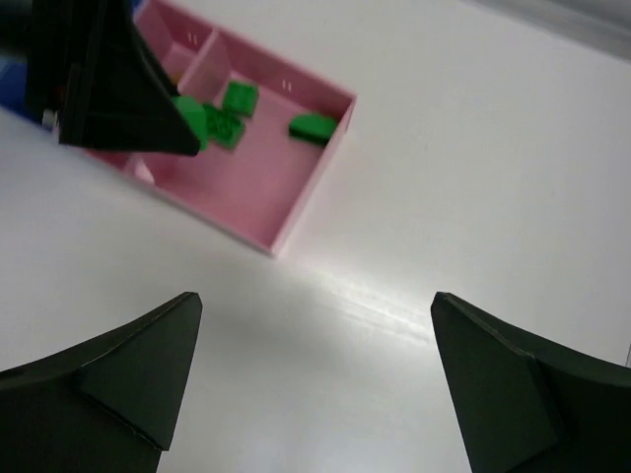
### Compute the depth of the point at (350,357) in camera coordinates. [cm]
approx. 40.0cm

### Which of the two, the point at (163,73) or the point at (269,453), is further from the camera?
the point at (269,453)

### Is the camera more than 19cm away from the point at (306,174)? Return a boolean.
true

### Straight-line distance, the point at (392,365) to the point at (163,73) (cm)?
approx. 33.7cm

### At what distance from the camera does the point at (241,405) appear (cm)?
approx. 38.9cm

